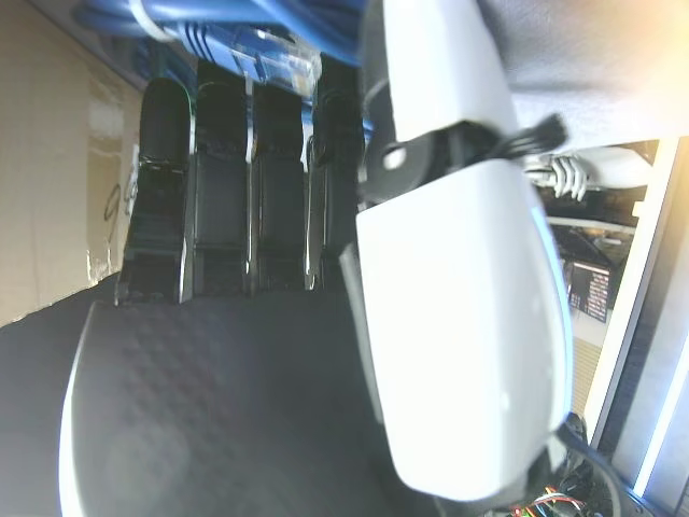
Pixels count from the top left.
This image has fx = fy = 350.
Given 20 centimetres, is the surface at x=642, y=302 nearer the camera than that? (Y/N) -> N
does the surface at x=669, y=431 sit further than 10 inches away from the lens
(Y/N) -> Y
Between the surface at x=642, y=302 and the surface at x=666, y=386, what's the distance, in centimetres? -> Approximately 9.8 centimetres
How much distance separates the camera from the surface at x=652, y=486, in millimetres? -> Approximately 348 millimetres
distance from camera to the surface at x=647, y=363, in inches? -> Approximately 14.9 inches
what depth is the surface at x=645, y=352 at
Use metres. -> Approximately 0.383 metres
